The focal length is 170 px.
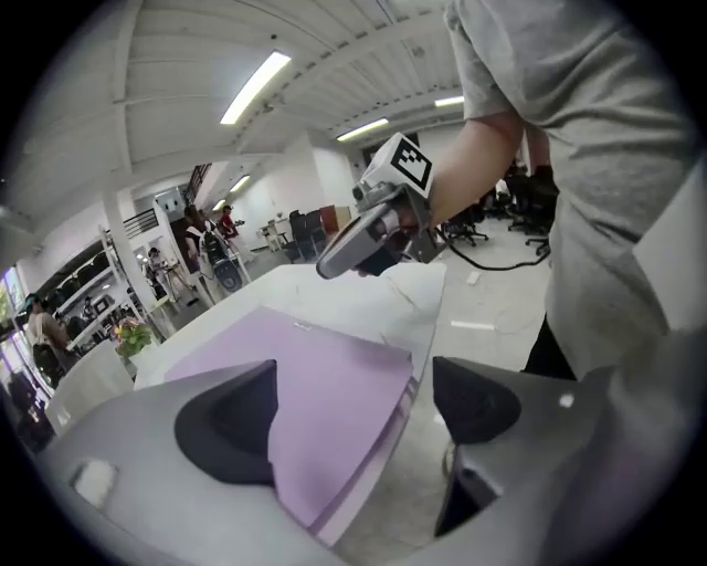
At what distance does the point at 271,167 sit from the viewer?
143.21 inches

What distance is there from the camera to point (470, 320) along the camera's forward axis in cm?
114.4

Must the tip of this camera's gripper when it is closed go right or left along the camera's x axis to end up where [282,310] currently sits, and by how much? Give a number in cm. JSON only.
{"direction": "left", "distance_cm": 19.3}

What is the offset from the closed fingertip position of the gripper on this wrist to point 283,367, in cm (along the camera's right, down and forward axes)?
(-9.5, 4.9, 6.0)

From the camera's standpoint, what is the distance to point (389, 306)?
12.10 inches

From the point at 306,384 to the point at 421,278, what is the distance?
31.9 cm

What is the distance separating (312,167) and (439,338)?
12.885 feet

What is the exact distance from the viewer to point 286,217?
4.204 metres

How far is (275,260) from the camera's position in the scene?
3.668 m

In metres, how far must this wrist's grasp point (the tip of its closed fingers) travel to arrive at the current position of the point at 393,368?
0.053

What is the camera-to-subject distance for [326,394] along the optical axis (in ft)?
0.439

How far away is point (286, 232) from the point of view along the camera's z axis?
4.122 metres

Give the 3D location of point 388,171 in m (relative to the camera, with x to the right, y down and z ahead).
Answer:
(0.033, -0.116, 0.159)

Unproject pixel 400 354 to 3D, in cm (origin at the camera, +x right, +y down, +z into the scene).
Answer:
(4.3, 7.6, 15.6)

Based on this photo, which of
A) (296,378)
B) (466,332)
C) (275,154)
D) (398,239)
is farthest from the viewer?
(275,154)

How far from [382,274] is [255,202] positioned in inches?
228.27

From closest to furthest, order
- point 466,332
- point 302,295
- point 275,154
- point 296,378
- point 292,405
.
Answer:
point 292,405 → point 296,378 → point 302,295 → point 466,332 → point 275,154

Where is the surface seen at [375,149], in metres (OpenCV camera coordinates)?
(0.500, -3.823, 4.143)

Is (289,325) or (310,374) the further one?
(289,325)

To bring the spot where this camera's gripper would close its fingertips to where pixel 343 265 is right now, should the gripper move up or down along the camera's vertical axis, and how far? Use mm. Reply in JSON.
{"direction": "up", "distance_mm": 68}

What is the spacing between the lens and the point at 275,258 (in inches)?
151.24

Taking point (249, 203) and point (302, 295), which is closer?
point (302, 295)

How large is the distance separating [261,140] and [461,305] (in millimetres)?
4408

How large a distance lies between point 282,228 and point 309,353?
15.230ft

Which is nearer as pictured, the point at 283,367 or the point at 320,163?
the point at 283,367

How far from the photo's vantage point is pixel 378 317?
28.7 cm

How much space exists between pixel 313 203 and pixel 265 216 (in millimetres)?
2017
